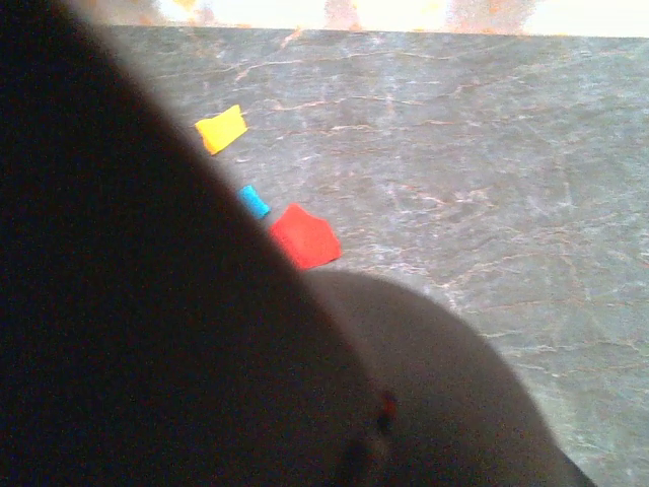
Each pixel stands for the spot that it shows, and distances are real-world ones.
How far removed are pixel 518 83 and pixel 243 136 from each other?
26.8 centimetres

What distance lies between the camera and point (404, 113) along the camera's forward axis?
0.373 meters

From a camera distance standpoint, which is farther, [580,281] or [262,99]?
[262,99]

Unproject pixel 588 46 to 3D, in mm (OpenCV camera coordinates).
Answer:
(257, -192, 388)

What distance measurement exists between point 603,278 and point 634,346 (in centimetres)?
4.7

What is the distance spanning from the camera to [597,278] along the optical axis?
0.899 ft

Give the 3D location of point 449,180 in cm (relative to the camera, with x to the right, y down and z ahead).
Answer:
(10.1, -5.0, 32.9)

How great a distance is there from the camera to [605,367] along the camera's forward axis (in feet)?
0.807

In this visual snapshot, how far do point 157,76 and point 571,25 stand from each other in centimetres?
44.2

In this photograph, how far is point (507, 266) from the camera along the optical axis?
28.6 centimetres

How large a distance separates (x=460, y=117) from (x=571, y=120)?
0.308 ft

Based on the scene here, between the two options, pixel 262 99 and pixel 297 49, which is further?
pixel 297 49

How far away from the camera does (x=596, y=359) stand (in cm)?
24.9

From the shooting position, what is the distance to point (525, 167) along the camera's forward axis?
1.070ft

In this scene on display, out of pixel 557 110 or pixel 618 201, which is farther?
pixel 557 110

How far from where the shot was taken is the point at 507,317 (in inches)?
10.57

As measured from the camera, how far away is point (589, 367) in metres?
0.247

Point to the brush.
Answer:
(133, 336)
